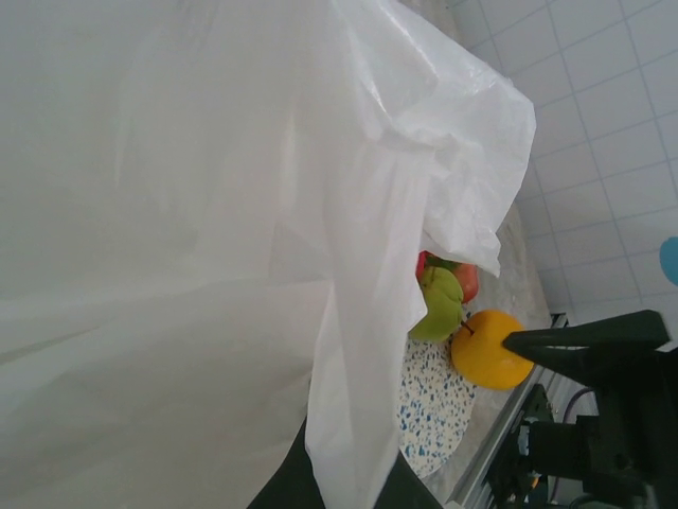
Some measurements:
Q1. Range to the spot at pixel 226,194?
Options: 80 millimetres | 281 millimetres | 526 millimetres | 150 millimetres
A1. 281 millimetres

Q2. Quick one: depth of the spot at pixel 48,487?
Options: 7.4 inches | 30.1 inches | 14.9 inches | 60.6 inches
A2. 7.4 inches

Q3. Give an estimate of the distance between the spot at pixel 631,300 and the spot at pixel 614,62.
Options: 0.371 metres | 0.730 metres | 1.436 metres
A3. 0.371 metres

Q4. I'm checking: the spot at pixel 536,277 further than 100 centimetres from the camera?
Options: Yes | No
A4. No

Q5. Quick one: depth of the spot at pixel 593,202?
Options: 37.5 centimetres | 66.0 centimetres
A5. 66.0 centimetres

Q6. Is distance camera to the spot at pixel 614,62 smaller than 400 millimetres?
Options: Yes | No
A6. No

